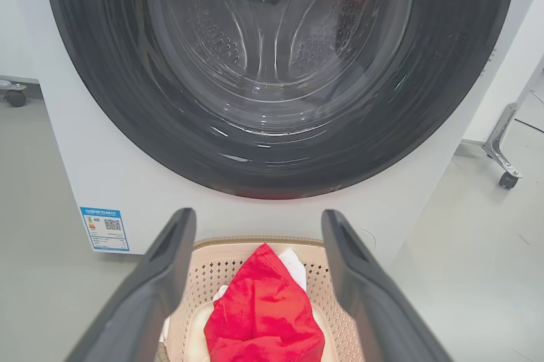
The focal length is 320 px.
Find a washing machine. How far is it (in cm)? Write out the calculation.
Pixel: (260, 67)
Opposite edges: (45, 101), (479, 101)
Apparent span = 479 − 45 = 434 px
Real span ≈ 54.9 cm
Distance = focal length × real span / apparent span = 320 × 54.9 / 434 = 40.5 cm
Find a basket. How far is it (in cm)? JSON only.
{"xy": [220, 256], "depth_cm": 47.2}
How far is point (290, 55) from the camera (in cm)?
40.9
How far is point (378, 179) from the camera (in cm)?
46.5
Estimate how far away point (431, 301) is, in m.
0.588
